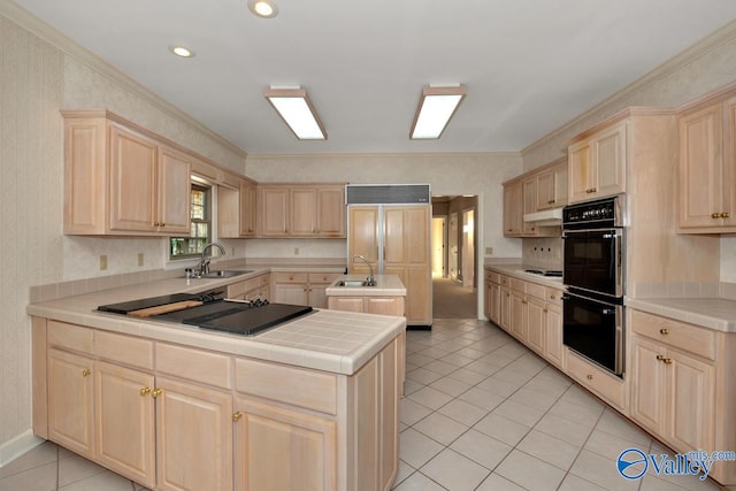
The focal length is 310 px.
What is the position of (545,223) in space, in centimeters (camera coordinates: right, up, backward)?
(208, 26, -365)

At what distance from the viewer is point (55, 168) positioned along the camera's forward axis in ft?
7.05

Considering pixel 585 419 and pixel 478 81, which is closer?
pixel 585 419

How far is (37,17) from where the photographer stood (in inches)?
79.1

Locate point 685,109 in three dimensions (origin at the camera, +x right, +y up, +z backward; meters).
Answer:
(2.17, 0.93, -2.12)

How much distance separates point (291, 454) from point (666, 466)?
228 centimetres

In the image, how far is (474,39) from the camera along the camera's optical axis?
7.32 ft

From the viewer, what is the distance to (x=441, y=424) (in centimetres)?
228

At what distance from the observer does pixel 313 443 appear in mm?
1146

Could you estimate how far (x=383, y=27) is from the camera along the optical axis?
210cm

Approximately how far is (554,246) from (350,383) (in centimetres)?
399

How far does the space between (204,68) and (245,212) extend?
86.2 inches

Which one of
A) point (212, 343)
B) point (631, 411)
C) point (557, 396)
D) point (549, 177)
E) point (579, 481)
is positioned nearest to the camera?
point (212, 343)

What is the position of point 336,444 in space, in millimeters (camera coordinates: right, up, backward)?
(-114, -715, -1118)

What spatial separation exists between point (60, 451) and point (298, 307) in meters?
1.83

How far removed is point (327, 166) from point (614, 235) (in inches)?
157

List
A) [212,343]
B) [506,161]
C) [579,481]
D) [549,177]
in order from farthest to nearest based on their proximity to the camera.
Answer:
[506,161]
[549,177]
[579,481]
[212,343]

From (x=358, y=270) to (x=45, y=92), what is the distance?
11.8 feet

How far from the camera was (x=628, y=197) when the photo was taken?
7.37 ft

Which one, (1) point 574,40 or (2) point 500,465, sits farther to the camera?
(1) point 574,40

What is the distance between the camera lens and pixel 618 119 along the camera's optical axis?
2330mm

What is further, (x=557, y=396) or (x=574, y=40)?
(x=557, y=396)

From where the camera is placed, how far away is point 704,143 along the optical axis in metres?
2.03
